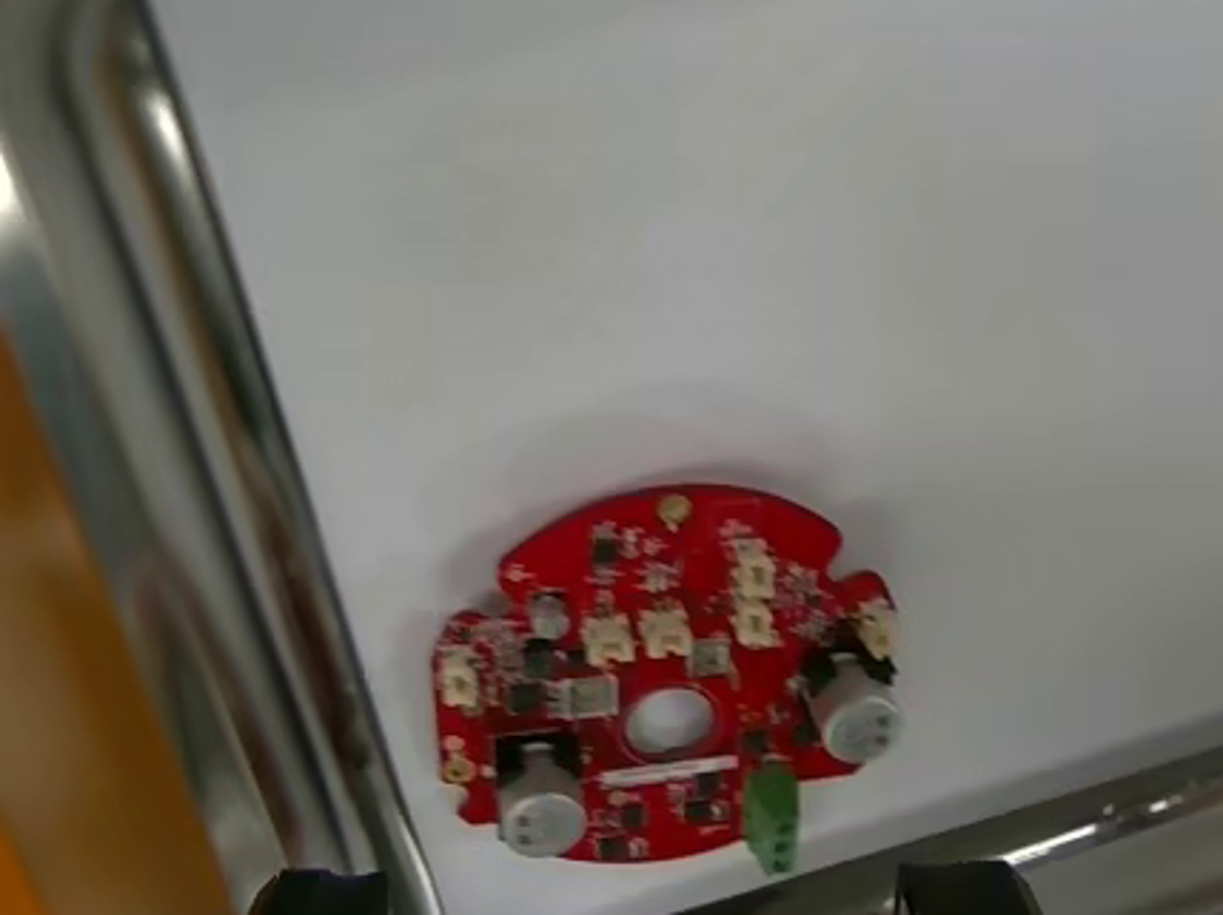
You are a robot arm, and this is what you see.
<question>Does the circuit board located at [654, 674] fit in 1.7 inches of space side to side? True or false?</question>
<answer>False.</answer>
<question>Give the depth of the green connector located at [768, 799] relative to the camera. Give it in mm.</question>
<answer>About 225 millimeters.</answer>
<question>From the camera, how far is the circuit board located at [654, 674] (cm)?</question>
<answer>About 21.7 centimeters.</answer>
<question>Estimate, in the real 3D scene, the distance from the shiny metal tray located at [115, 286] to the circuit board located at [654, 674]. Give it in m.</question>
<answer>About 0.118 meters apart.</answer>
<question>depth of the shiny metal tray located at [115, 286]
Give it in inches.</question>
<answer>Its depth is about 7.0 inches.</answer>
